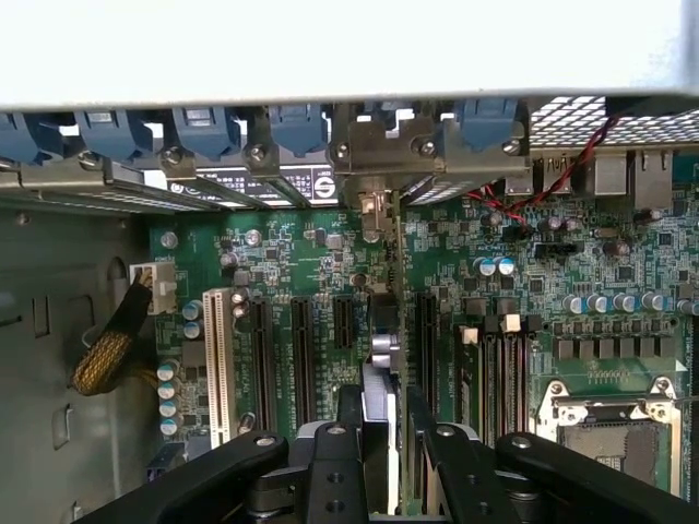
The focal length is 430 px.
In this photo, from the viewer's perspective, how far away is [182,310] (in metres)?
0.21

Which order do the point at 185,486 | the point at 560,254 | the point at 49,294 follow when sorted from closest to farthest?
the point at 185,486
the point at 49,294
the point at 560,254

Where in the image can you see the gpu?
(377, 378)

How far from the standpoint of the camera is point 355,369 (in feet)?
0.72

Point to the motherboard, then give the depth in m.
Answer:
(317,263), 0.214 m

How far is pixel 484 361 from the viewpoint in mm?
216

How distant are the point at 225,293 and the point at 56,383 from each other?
2.98 inches

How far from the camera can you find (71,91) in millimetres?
60

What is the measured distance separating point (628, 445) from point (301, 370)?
173 millimetres

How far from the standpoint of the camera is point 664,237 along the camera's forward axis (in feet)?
0.70

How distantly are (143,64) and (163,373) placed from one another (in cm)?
18.2

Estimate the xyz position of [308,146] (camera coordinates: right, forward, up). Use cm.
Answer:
(-0.9, 9.4, 2.6)

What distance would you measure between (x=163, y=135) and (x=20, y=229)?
0.08 metres

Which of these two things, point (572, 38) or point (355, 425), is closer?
point (572, 38)

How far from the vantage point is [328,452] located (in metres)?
0.10

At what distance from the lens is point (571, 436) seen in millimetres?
219

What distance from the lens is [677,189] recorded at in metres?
0.21

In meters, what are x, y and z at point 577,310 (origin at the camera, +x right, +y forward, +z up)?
(0.114, 0.213, -0.022)

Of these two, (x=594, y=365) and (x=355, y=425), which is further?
(x=594, y=365)
